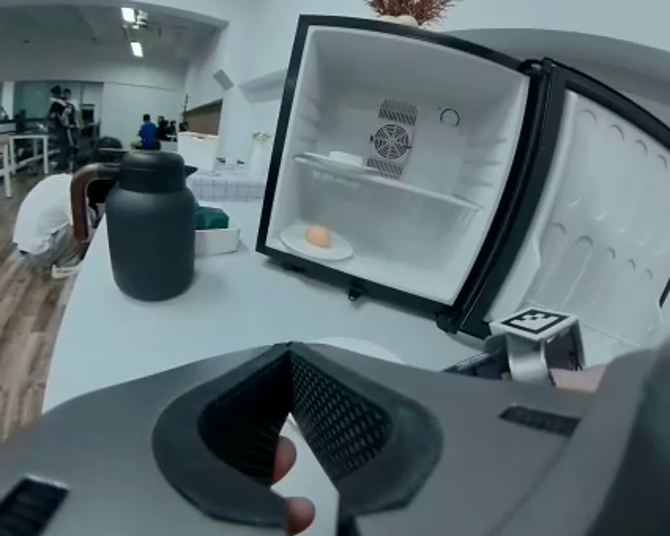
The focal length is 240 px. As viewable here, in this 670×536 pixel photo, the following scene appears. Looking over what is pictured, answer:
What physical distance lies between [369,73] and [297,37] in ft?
0.632

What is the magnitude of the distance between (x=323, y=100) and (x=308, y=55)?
173mm

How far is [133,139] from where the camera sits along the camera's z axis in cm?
376.3

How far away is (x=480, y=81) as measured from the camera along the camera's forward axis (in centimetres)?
33.3

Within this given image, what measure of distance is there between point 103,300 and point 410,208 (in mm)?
663

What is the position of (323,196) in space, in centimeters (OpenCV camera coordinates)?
(-2.6, -18.8, 61.0)

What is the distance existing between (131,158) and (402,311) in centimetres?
52.6

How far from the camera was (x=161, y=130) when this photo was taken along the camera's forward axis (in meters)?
3.609

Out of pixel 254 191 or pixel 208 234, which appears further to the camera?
pixel 254 191

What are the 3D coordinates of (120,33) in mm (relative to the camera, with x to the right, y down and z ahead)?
(-4050, -4589, 2064)

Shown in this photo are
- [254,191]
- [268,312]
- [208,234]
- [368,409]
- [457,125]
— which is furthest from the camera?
[254,191]

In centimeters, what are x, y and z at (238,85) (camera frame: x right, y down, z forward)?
(-87.0, -175.7, 175.3)

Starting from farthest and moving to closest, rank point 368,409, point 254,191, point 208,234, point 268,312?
point 254,191
point 208,234
point 268,312
point 368,409

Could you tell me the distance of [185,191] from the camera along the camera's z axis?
28.5cm

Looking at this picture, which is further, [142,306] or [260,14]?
[260,14]

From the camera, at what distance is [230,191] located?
3.884ft

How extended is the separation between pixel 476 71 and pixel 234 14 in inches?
103.56

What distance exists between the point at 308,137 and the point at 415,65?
260 millimetres

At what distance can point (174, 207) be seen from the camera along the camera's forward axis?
0.261 metres

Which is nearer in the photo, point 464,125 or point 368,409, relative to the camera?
point 368,409

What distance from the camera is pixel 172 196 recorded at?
25.8 centimetres

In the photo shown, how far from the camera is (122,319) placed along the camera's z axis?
0.249m

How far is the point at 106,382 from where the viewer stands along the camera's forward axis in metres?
0.177
